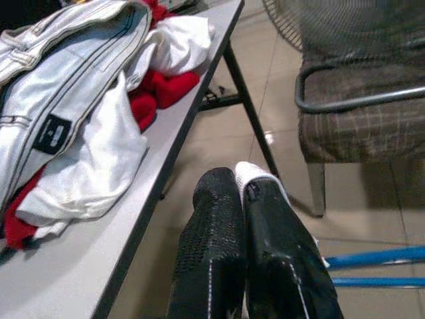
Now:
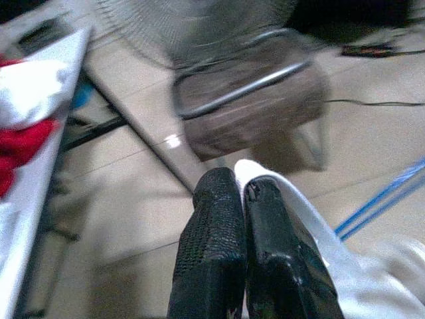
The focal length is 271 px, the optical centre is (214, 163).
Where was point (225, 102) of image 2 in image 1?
[359, 105]
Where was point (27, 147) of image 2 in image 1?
[170, 93]
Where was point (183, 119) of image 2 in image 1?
[304, 112]
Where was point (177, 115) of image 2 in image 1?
[298, 107]
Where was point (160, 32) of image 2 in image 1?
[312, 14]
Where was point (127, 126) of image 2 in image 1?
[241, 106]
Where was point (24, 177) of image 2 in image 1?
[160, 119]
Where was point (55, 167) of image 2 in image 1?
[187, 118]
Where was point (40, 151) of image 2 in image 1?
[177, 100]
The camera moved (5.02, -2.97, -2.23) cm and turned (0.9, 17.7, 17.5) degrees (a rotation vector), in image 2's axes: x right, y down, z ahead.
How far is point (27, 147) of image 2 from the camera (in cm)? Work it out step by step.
Match in image 1: (170, 93)
Lens distortion: small
Without the rotation = (170, 93) rotated by (-0.9, -17.7, -17.5) degrees = (56, 122)
Disparity in x = 56 − 27 = 29 px
Pixels from centre = 56 − 214 = -158 px
Depth = (focal length × move right − pixels from centre × move ahead) ÷ disparity = (271 × 5.02 − (-158) × (-2.23)) ÷ 29 = (1360.42 − 352.34) ÷ 29 = 1008.08 ÷ 29 = 34.8 cm
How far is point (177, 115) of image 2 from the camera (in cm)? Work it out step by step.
Match in image 1: (298, 107)
Lens distortion: small
Without the rotation = (298, 107) rotated by (-0.9, -17.7, -17.5) degrees = (194, 104)
Disparity in x = 194 − 177 = 17 px
Pixels from centre = 194 − 214 = -20 px
Depth = (focal length × move right − pixels from centre × move ahead) ÷ disparity = (271 × 5.02 − (-20) × (-2.23)) ÷ 17 = (1360.42 − 44.6) ÷ 17 = 1315.82 ÷ 17 = 77.4 cm
